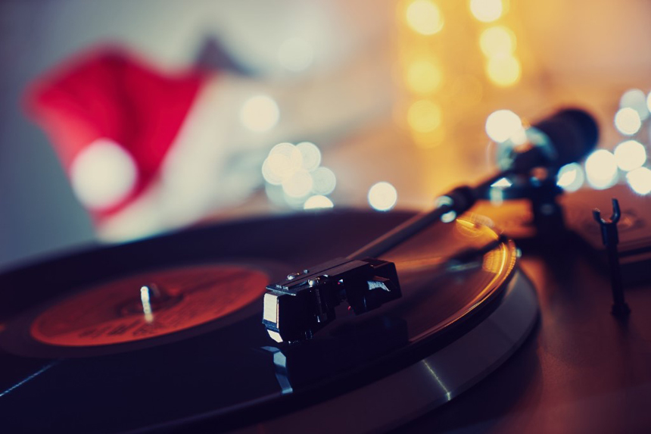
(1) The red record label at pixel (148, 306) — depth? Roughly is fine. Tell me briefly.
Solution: About 431 mm.
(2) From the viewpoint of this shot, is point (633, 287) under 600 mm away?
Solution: yes
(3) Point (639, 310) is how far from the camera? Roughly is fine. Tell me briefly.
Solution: Somewhere near 398 mm.
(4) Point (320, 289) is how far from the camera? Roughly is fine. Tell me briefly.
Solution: Close to 378 mm.
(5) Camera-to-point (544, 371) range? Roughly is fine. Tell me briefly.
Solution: Somewhere near 383 mm.
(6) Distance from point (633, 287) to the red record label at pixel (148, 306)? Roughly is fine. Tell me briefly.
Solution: I get 203 mm.
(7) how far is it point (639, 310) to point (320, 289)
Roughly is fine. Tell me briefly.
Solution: My estimate is 129 mm.
